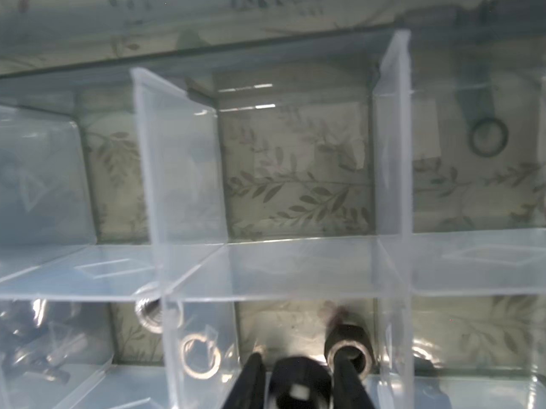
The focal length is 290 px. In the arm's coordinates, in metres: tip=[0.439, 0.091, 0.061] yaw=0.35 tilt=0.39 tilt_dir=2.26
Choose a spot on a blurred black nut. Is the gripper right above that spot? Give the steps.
Blurred black nut: at (298, 398)
Spot straight below the gripper: (296, 363)
Gap right in the image ≈ 0.002 m
Gap up in the image ≈ -0.010 m
Image right, in the arm's axes = (cos(yaw), sin(yaw)) = (cos(0.35), sin(0.35)) = (0.939, 0.343)
Image up, in the arm's axes = (-sin(yaw), cos(yaw)) = (-0.343, 0.939)
Move = gap right × image right + gap up × image up = 0.002 × (0.939, 0.343) + (-0.010) × (-0.343, 0.939) = (0.005, -0.009) m
Goal = tip + move = (0.439, 0.091) + (0.005, -0.009) = (0.444, 0.082) m
Length of the move = √(0.005² + (-0.009)²) = 0.010 m
Lined up (within 0.02 m)? 0.010 < 0.02, so yes
